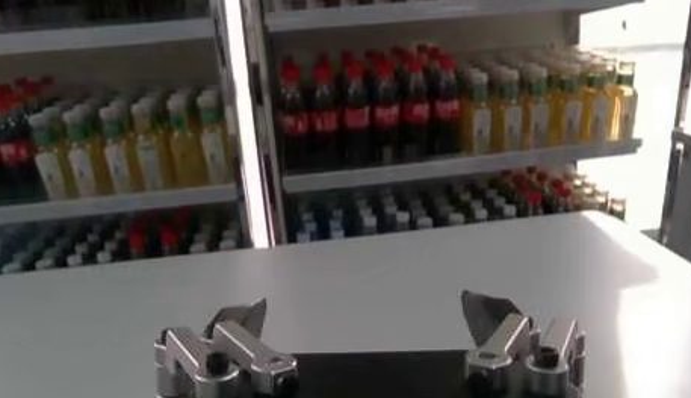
[INFO] the point at (434, 88) depth estimate: 113.6 centimeters
[INFO] which farther the point at (8, 174) vs the point at (309, 279): the point at (8, 174)
[INFO] the point at (260, 171) camera depth: 102.9 centimeters
[INFO] nearer of the point at (463, 74) and the point at (142, 314): the point at (142, 314)
[INFO] depth to the point at (280, 167): 111.1 centimeters
